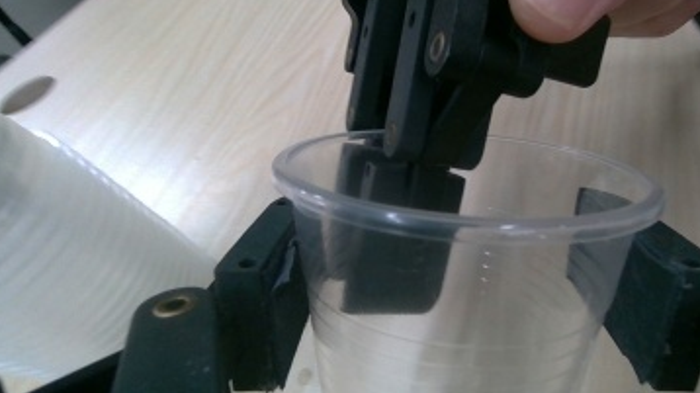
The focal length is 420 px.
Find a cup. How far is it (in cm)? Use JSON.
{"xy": [464, 262], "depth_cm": 6.2}
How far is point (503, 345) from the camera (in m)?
0.067
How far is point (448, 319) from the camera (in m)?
0.065
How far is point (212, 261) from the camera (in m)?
0.204
